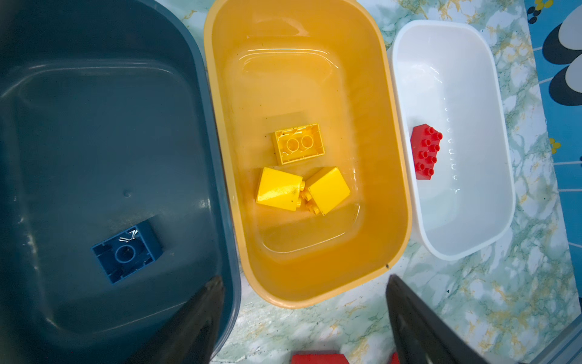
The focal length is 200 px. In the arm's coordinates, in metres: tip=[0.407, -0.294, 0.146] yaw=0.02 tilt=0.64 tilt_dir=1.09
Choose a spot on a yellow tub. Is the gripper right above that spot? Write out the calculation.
Yellow tub: pixel (283, 79)
Where the gripper would land: (260, 231)
Gap right in the image ≈ 0.024 m
Gap up in the image ≈ 0.157 m
Image right, in the arm's axes = (cos(yaw), sin(yaw)) = (cos(0.02), sin(0.02)) = (1.000, 0.020)
Image up, in the arm's axes = (-sin(yaw), cos(yaw)) = (-0.020, 1.000)
Move = gap right × image right + gap up × image up = 0.024 × (1.000, 0.020) + 0.157 × (-0.020, 1.000) = (0.021, 0.157) m
Target = tip + move = (0.407, -0.294) + (0.021, 0.157) = (0.428, -0.137) m
Distance to move = √(0.021² + 0.157²) = 0.158 m
Lined up (within 0.02 m)? 0.158 ≥ 0.02, so no
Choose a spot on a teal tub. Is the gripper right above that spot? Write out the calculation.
Teal tub: pixel (94, 125)
Where the gripper would land: (260, 231)
Gap right in the image ≈ -0.140 m
Gap up in the image ≈ 0.092 m
Image right, in the arm's axes = (cos(yaw), sin(yaw)) = (cos(0.02), sin(0.02)) = (1.000, 0.020)
Image up, in the arm's axes = (-sin(yaw), cos(yaw)) = (-0.020, 1.000)
Move = gap right × image right + gap up × image up = -0.140 × (1.000, 0.020) + 0.092 × (-0.020, 1.000) = (-0.142, 0.089) m
Target = tip + move = (0.407, -0.294) + (-0.142, 0.089) = (0.265, -0.205) m
Distance to move = √((-0.142)² + 0.089²) = 0.168 m
Lined up (within 0.02 m)? 0.168 ≥ 0.02, so no
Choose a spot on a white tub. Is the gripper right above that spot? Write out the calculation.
White tub: pixel (456, 94)
Where the gripper would land: (260, 231)
Gap right in the image ≈ 0.272 m
Gap up in the image ≈ 0.166 m
Image right, in the arm's axes = (cos(yaw), sin(yaw)) = (cos(0.02), sin(0.02)) = (1.000, 0.020)
Image up, in the arm's axes = (-sin(yaw), cos(yaw)) = (-0.020, 1.000)
Move = gap right × image right + gap up × image up = 0.272 × (1.000, 0.020) + 0.166 × (-0.020, 1.000) = (0.269, 0.171) m
Target = tip + move = (0.407, -0.294) + (0.269, 0.171) = (0.676, -0.123) m
Distance to move = √(0.269² + 0.171²) = 0.319 m
Lined up (within 0.02 m)? 0.319 ≥ 0.02, so no
